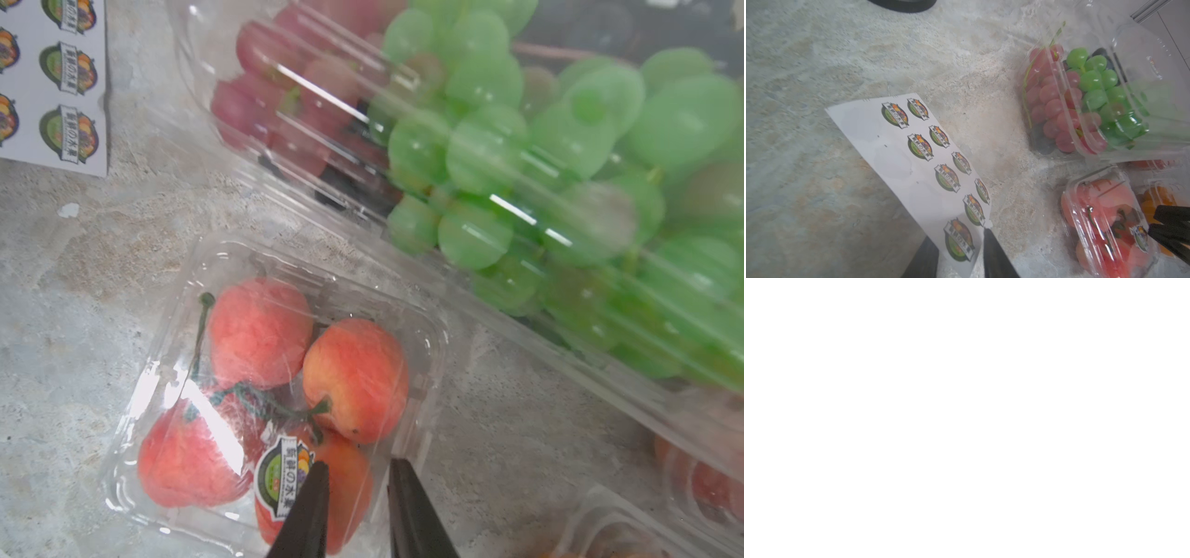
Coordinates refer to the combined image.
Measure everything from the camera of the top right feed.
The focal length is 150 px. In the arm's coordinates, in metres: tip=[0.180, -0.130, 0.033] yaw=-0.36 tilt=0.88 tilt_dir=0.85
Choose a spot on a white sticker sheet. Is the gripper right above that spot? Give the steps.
White sticker sheet: at (919, 163)
Where the gripper would land: (961, 233)
Offset right in the picture ≈ -0.029 m
Offset up in the picture ≈ 0.038 m
Picture right, in the arm's axes = (cos(yaw), sin(yaw)) = (cos(-0.36), sin(-0.36)) = (0.936, -0.352)
Picture up, in the arm's axes = (-sin(yaw), cos(yaw)) = (0.352, 0.936)
Move = offset right * picture right + offset up * picture up = -0.029 * (0.936, -0.352) + 0.038 * (0.352, 0.936) = (-0.014, 0.046) m
Goal = tip + move = (0.180, -0.130) + (-0.014, 0.046) = (0.166, -0.084) m
Distance to move = sqrt((-0.014)^2 + 0.046^2) = 0.048 m
Lined up (within 0.02 m)? 0.048 >= 0.02, so no
